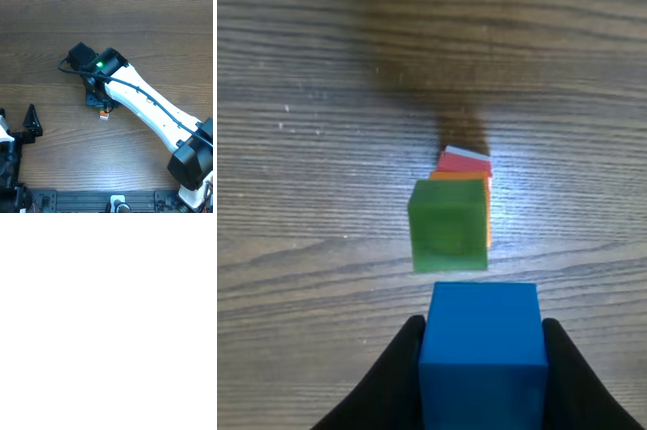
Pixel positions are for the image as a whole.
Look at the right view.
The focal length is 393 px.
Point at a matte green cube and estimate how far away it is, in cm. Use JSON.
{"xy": [449, 224], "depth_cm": 13.4}
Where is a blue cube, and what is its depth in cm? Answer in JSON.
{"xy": [482, 359], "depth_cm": 8.0}
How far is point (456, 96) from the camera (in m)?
0.212
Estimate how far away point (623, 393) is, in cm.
30.0
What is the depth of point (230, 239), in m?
0.240
